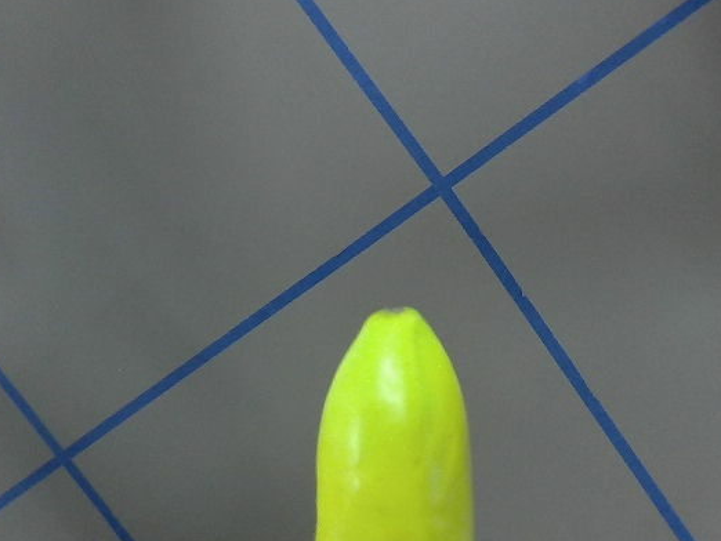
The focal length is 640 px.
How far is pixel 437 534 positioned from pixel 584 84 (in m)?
0.384

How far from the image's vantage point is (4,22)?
509mm

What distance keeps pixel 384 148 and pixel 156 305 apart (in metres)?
0.226

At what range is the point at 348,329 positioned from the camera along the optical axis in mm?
509

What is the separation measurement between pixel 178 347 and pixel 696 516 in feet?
1.430

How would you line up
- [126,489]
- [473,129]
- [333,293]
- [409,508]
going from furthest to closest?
1. [126,489]
2. [333,293]
3. [473,129]
4. [409,508]

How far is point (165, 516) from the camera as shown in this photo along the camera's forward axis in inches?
21.87

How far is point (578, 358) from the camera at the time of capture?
0.485 m

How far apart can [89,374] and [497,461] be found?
348 mm

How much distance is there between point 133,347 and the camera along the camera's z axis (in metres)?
0.536

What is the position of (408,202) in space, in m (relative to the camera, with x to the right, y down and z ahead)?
(0.036, -0.052, 0.486)

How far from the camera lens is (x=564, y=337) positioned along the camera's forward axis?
0.484 m

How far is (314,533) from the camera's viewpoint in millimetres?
539

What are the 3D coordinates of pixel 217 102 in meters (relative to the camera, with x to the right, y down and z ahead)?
(-0.110, -0.129, 0.496)

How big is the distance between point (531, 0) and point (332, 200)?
20.4 cm

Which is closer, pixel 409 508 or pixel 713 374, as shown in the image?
pixel 409 508

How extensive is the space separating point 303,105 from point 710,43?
295mm

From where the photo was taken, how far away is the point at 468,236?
1.586 feet

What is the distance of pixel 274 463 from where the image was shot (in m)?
0.534

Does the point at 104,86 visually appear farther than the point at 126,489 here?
No

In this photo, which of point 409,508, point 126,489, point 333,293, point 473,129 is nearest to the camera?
point 409,508

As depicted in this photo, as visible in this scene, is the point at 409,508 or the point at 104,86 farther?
the point at 104,86

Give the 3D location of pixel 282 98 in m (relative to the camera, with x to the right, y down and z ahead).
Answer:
(-0.059, -0.131, 0.488)
